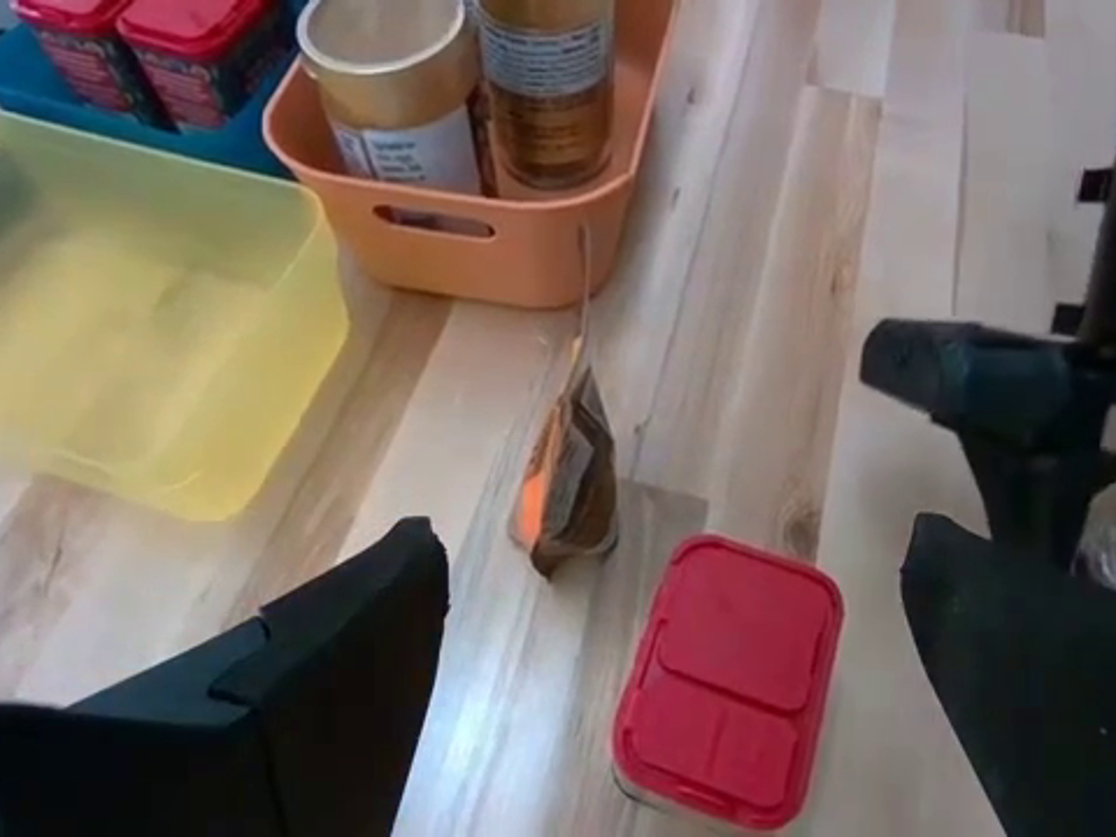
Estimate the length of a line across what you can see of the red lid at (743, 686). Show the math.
Physical span ≈ 4.8 cm
Edges: (638, 653), (822, 711)
Span in pixels = sqrt((822 - 638)^2 + (711 - 653)^2) = 193 px
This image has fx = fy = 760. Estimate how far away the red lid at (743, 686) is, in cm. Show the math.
Depth = focal length * physical span / span in pixels = 760 * 4.8 / 193 = 18.9 cm
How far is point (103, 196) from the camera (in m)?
0.33
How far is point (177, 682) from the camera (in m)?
0.06
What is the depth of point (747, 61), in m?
0.43
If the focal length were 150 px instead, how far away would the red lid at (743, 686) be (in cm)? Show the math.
Depth = focal length * physical span / span in pixels = 150 * 4.8 / 193 = 3.7 cm
